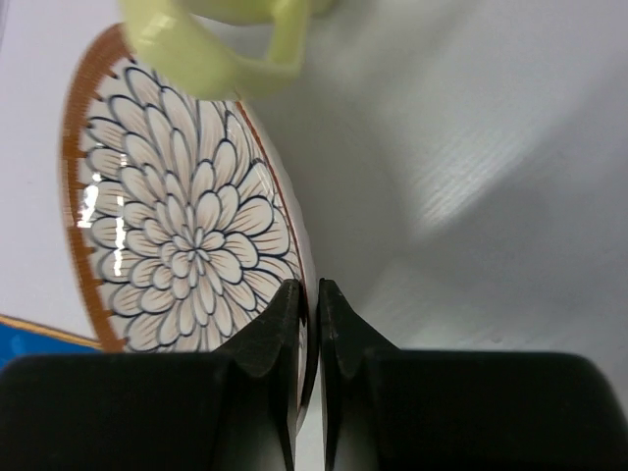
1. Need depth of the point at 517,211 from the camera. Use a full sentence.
The depth of the point at 517,211 is 0.134 meters.
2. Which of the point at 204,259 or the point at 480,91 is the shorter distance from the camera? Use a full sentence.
Of the point at 204,259 and the point at 480,91, the lower depth value goes to the point at 480,91.
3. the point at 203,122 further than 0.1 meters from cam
Yes
